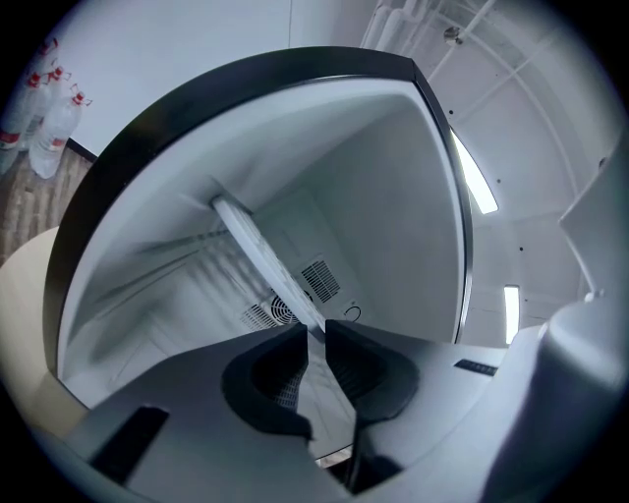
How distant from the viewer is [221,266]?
23.0 cm

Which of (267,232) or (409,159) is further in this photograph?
(267,232)

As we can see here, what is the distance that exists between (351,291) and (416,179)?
0.247 m

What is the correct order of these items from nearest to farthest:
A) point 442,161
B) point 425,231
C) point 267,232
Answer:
1. point 442,161
2. point 425,231
3. point 267,232

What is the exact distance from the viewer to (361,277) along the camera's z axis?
0.270 meters

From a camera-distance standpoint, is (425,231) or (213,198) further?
(425,231)

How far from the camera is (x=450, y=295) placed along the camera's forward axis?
105 mm

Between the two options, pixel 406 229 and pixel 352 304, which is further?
pixel 352 304

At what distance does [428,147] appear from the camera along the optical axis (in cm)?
6.4

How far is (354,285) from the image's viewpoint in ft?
0.955

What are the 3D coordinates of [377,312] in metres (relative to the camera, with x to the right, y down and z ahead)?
(0.137, 0.137, 0.299)

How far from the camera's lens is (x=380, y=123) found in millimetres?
76

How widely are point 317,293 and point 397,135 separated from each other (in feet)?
0.837

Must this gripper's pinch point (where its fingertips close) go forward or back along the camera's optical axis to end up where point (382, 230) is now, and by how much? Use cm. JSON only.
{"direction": "forward", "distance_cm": 3.7}

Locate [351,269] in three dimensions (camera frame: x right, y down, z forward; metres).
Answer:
(0.069, 0.036, 0.280)

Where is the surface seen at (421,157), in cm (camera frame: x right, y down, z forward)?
(6.6, -5.8, 7.2)

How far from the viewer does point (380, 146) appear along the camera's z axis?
9.0 centimetres

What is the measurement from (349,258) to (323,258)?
0.046 meters

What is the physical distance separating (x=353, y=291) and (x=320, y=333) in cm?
20.9

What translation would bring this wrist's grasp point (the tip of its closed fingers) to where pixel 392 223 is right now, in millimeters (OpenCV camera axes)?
(65, -79, 20)

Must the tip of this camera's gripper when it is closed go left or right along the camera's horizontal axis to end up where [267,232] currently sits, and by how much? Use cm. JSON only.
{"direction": "left", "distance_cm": 8.5}

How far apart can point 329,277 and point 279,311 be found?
0.400 feet

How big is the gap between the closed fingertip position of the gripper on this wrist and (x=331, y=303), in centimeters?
18.5

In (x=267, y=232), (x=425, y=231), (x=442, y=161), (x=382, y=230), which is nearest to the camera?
(x=442, y=161)

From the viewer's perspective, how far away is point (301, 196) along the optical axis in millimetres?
236

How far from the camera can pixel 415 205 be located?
0.321 ft

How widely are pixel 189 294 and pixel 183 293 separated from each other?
0.017 meters
